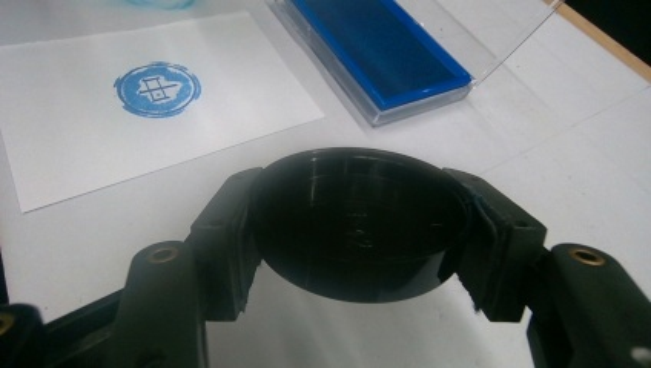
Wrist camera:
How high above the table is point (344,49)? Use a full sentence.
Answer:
Relative to the table, the height of point (344,49) is 0.6 inches.
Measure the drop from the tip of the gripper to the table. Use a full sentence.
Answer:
The tool tip's height over the table is 1.9 inches.
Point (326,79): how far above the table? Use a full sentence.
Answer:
Relative to the table, the height of point (326,79) is 0.0 inches.
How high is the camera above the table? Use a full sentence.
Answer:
The camera is 5.6 inches above the table.
